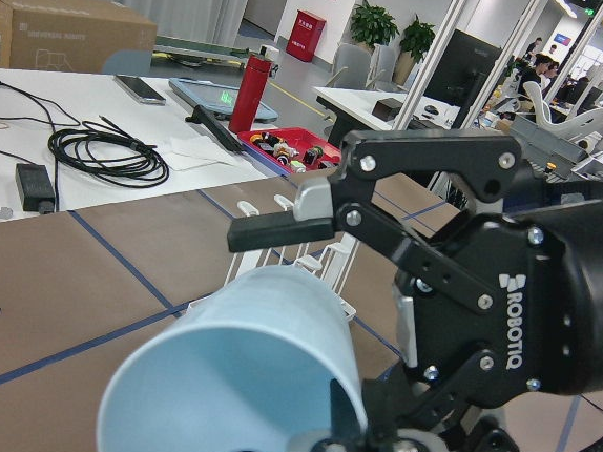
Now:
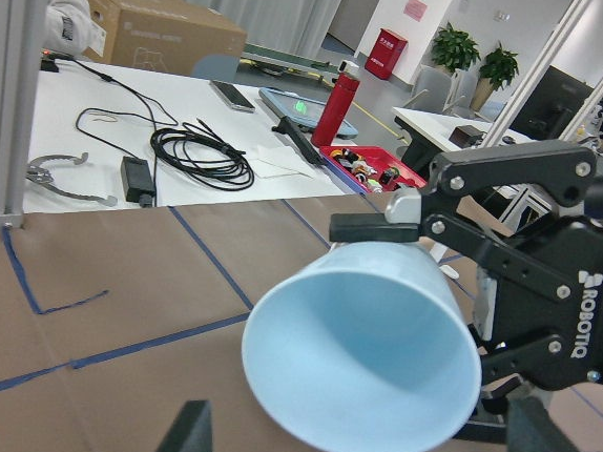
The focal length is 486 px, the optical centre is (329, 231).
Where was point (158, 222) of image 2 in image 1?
[57, 229]
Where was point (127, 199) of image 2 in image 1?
[25, 208]
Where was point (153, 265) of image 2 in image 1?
[53, 274]
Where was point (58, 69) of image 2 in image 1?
out of view
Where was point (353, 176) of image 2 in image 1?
[275, 159]
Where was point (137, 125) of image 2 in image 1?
[32, 129]
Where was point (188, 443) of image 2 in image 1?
on the gripper
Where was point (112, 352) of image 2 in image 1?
[8, 374]
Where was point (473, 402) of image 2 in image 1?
moved
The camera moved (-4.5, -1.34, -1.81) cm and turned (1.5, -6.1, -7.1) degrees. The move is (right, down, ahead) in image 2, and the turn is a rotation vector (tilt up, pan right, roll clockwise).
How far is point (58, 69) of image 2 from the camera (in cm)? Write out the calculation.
In image 1: out of view, so can't triangulate
Estimated depth: about 108.9 cm
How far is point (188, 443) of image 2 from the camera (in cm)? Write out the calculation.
In image 1: it moves with the camera, so can't triangulate
Estimated depth: about 12.1 cm
